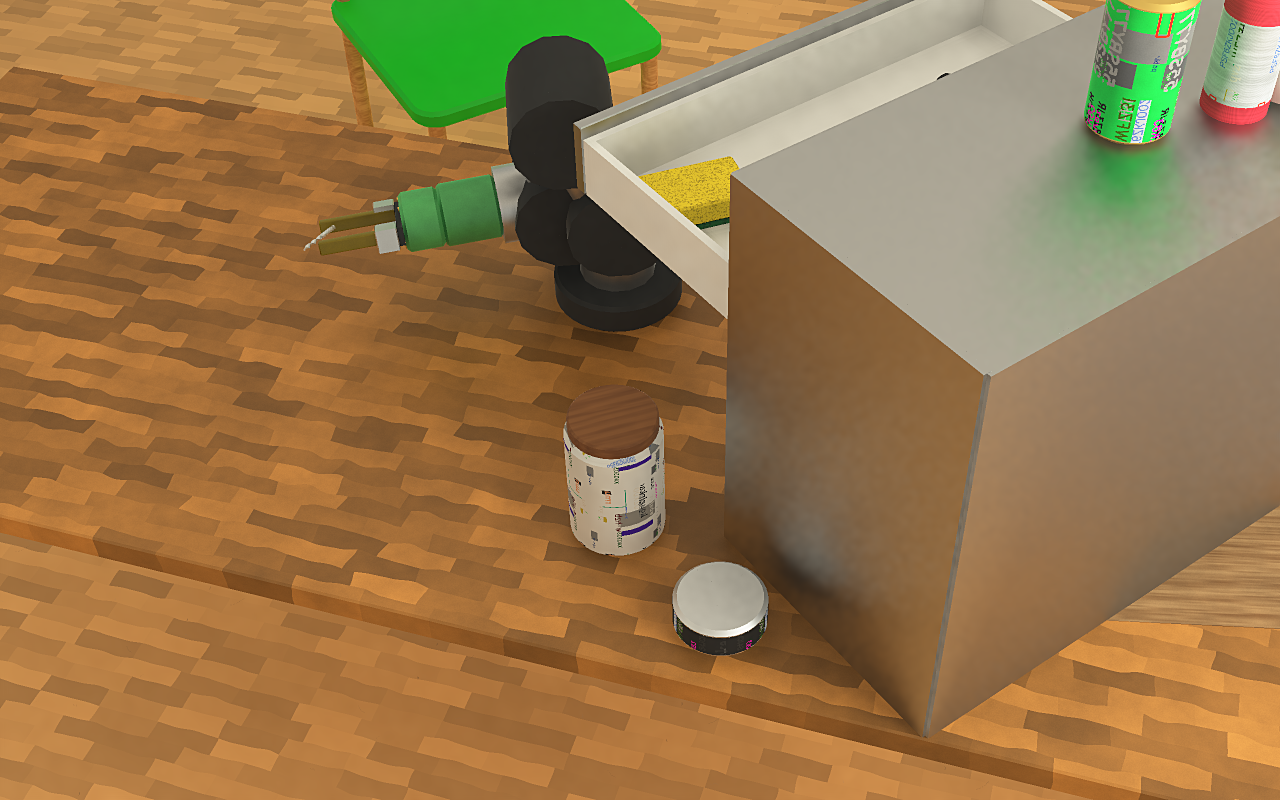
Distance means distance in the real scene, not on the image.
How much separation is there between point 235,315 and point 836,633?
2.512 ft

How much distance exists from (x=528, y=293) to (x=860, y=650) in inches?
23.67

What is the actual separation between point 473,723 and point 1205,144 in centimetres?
136.9

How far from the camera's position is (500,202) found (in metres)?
1.673

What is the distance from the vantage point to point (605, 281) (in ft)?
5.651

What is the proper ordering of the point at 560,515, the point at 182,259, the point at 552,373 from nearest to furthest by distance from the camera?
the point at 560,515 → the point at 552,373 → the point at 182,259

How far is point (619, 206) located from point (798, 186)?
0.859 ft

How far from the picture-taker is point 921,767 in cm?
218.8

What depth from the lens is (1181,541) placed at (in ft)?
4.728

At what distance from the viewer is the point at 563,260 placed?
5.607ft

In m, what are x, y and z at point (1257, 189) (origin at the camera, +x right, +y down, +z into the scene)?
(0.457, -0.156, 1.205)

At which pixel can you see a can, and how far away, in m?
[720,608], 1.422 m

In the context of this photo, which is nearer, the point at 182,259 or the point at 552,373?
the point at 552,373

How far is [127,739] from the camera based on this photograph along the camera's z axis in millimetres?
2250

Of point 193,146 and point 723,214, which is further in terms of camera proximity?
point 193,146

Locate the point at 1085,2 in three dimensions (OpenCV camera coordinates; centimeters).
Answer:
(97.4, -86.9, 355.8)

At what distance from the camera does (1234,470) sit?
1417 millimetres

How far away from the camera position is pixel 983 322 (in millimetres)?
1107
